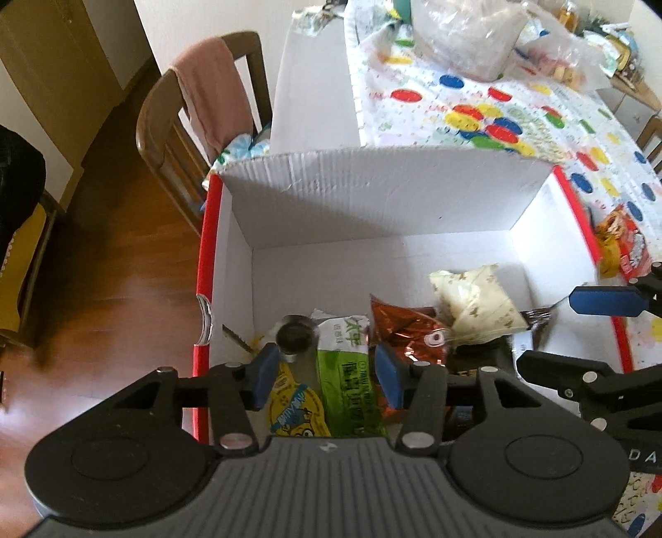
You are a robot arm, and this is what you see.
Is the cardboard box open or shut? The cardboard box is open.
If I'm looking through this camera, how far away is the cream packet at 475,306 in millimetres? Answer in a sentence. The depth is 210 millimetres.
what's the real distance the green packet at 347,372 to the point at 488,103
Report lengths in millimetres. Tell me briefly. Around 460 millimetres.
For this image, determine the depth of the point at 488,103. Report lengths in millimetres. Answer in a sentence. It's about 393 millimetres away.
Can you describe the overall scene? A white cardboard box with red edges holds several colourful packets, with the black gripper in front of it. Behind it is a table with a polka-dot cloth and some plastic bags on top. A wooden chair with a pink cloth over its back stands on the brown wood-look floor to the left.
